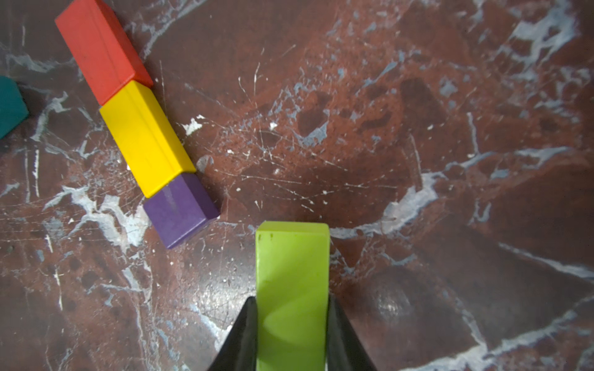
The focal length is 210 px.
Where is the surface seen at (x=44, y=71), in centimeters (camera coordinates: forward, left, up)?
(14.8, 17.6, 7.6)

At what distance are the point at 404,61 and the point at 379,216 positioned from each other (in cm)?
7.8

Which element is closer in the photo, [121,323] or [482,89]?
[482,89]

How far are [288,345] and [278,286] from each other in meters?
0.024

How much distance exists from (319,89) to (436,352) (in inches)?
5.81

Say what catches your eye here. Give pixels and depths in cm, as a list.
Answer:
- yellow block (144, 138): 12.0 cm
- red block (102, 51): 12.3 cm
- purple block (180, 210): 11.7 cm
- lime block (292, 272): 8.5 cm

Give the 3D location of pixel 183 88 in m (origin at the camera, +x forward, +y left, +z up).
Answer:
(0.131, 0.067, 0.057)

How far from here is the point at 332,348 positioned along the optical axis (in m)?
0.078

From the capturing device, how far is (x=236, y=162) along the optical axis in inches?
5.00

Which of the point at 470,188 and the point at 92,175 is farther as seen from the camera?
the point at 92,175

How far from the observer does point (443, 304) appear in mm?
110

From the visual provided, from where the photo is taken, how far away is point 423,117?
11.0 cm

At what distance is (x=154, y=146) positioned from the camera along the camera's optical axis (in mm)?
119

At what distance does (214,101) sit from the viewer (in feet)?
0.421

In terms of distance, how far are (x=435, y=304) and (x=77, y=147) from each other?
24.3cm

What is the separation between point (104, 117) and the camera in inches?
4.92

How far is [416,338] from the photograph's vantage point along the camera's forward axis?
4.43 inches
